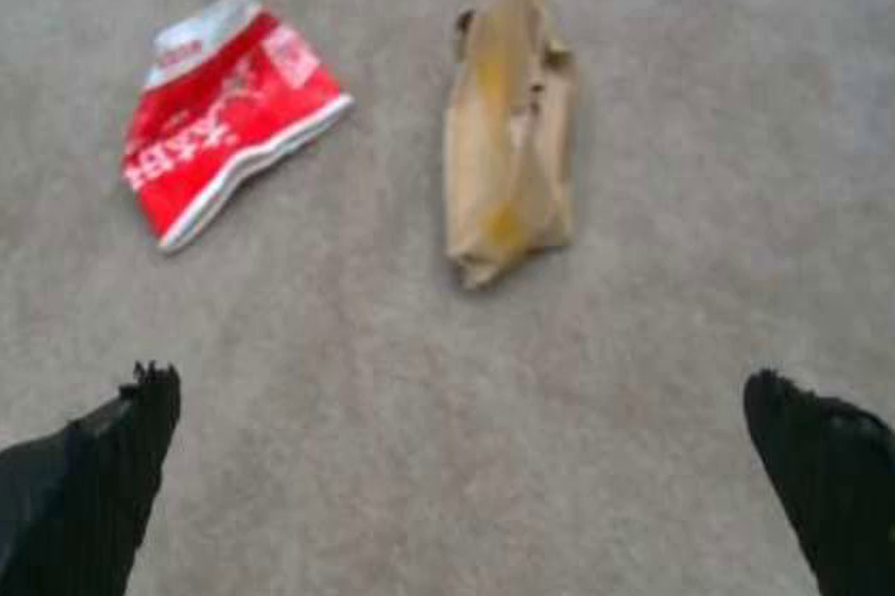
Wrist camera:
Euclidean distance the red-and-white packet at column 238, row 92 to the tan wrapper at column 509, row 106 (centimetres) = 19
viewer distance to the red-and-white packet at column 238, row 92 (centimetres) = 49
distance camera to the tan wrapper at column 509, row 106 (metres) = 0.44
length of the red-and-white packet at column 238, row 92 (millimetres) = 149
